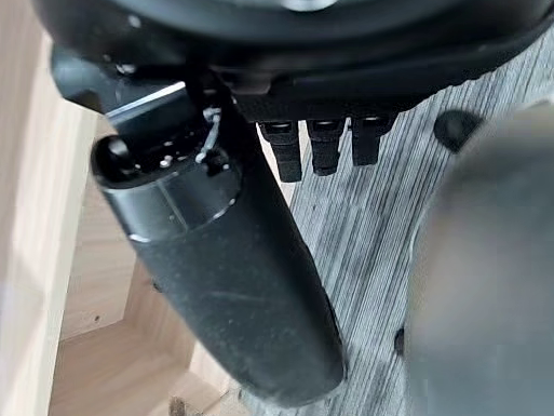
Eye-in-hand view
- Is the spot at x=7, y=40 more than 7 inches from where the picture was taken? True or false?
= True.
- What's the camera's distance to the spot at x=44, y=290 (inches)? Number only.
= 12.9
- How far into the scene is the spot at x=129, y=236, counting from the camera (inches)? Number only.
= 2.5
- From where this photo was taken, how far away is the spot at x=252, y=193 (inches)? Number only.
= 2.6
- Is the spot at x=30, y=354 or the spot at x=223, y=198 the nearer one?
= spot at x=223, y=198
